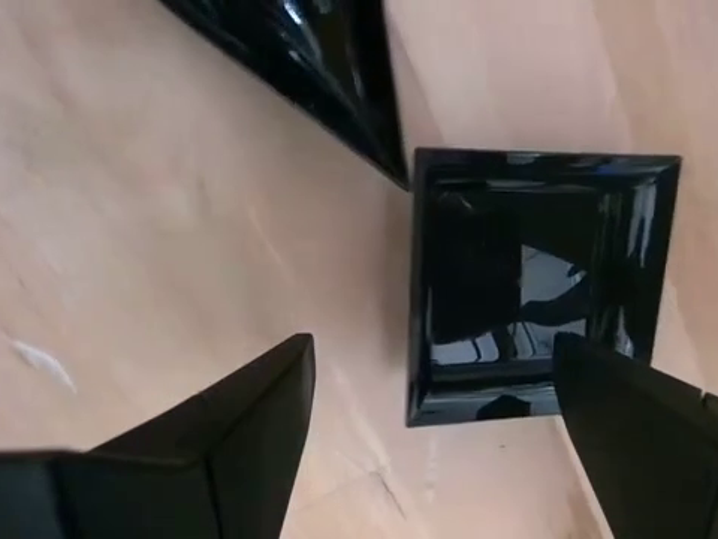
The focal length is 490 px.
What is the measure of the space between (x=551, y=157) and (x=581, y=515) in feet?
0.36

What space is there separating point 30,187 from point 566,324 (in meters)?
0.13

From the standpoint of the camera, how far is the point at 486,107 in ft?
0.37

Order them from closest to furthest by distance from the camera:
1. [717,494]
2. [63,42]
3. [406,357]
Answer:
[717,494] → [63,42] → [406,357]

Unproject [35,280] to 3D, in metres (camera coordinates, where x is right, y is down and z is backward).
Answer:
(-0.070, 0.002, -0.110)

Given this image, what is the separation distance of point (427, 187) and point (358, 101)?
27 millimetres

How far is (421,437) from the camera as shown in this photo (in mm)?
130

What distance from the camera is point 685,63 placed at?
0.12 meters

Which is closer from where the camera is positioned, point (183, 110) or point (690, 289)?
point (183, 110)

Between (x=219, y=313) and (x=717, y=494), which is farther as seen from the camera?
(x=219, y=313)

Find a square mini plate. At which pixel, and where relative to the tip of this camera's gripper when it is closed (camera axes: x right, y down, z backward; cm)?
[540,285], offset (2.7, -1.6, -0.8)

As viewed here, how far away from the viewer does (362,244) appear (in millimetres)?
117

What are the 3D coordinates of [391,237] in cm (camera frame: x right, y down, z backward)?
(0.8, -0.8, -11.7)

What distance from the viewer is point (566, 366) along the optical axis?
0.10 m

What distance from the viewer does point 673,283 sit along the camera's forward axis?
0.424 feet

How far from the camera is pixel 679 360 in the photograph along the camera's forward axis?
135 mm

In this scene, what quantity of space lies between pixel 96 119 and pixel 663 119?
0.13 metres

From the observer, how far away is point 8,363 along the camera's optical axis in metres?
0.11
